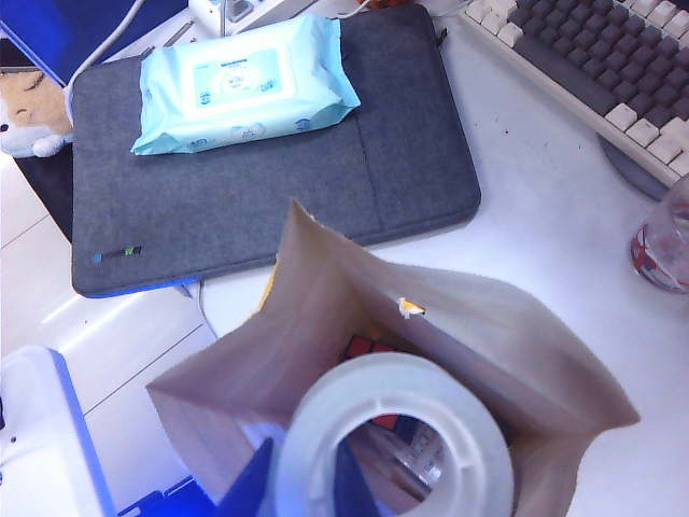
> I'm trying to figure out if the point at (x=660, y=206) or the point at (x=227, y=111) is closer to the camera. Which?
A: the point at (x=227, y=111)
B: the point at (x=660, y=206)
B: the point at (x=660, y=206)
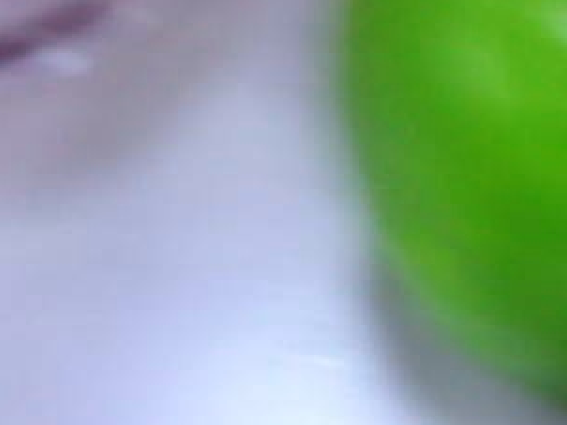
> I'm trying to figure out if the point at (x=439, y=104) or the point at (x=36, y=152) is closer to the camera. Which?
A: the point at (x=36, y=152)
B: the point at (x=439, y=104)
B: the point at (x=439, y=104)
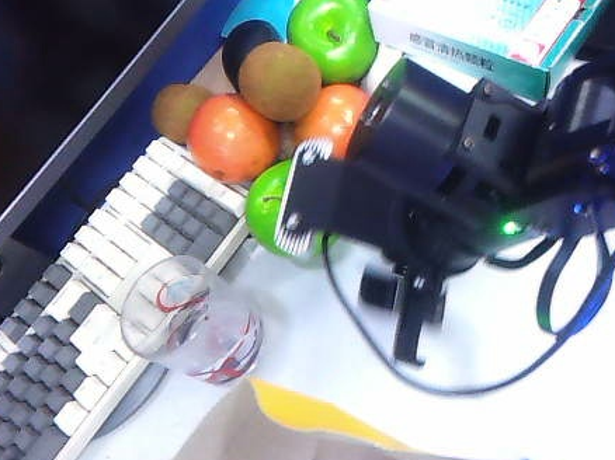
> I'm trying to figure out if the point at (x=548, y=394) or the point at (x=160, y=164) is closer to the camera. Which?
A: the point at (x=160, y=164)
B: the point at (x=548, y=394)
B: the point at (x=548, y=394)
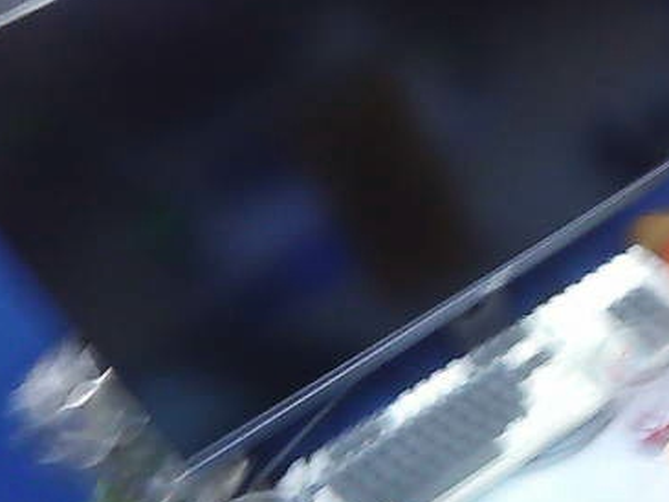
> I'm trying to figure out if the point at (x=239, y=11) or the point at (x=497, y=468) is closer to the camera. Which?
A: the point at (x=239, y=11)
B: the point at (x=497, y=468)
A: the point at (x=239, y=11)
